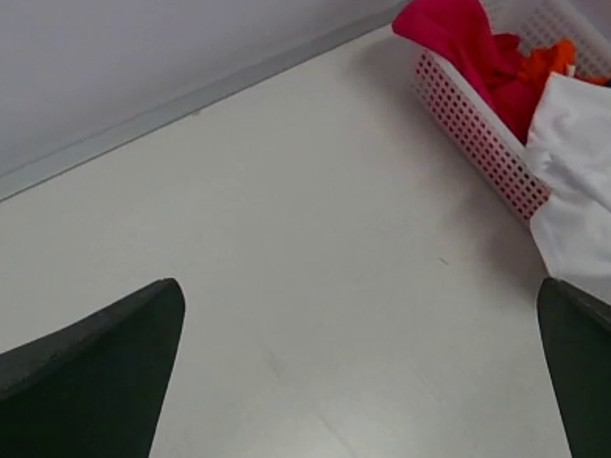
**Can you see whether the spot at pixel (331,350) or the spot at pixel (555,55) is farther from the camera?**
the spot at pixel (555,55)

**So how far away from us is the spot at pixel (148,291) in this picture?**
136 millimeters

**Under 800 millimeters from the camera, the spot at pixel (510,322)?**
yep

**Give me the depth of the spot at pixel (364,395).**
549 millimeters

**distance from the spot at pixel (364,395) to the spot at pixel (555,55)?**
485 millimeters

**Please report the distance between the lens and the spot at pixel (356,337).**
574 millimeters

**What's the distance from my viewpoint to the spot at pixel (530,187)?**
642 millimeters

